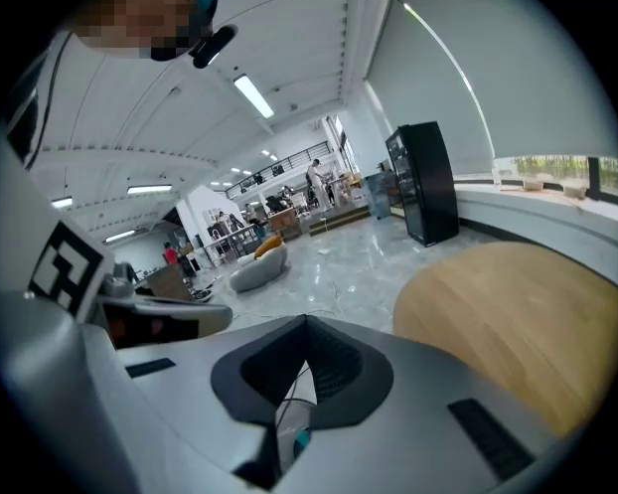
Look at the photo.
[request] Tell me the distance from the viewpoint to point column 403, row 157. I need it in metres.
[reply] roughly 1.034 metres
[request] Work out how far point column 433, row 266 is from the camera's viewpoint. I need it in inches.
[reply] roughly 13.0 inches
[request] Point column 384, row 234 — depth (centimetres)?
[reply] roughly 187.0 centimetres
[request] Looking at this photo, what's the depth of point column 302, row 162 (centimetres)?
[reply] roughly 691.8 centimetres
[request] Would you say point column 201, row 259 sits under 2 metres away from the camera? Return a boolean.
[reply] false
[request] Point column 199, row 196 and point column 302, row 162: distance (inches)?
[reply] roughly 196.4 inches
